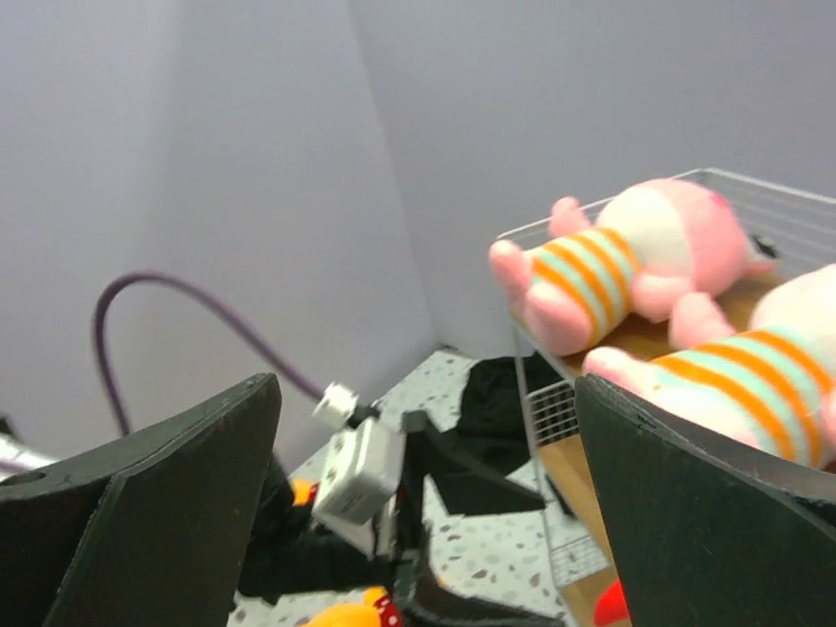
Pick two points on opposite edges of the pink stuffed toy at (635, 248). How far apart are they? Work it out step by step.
Actual size ≈ 16.2 cm
Endpoints: (513, 307), (727, 205)
Size in pixels = √((727 - 513)² + (307 - 205)²) = 237 px
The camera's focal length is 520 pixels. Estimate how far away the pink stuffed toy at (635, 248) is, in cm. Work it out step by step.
Distance from the camera = focal length · actual size / size in pixels = 520 · 16.2 / 237 = 35.5 cm
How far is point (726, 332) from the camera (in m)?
0.265
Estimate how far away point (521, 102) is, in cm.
77.1
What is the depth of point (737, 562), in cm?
7.1
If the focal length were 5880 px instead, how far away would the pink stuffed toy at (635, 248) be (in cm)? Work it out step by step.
Distance from the camera = focal length · actual size / size in pixels = 5880 · 16.2 / 237 = 401.9 cm
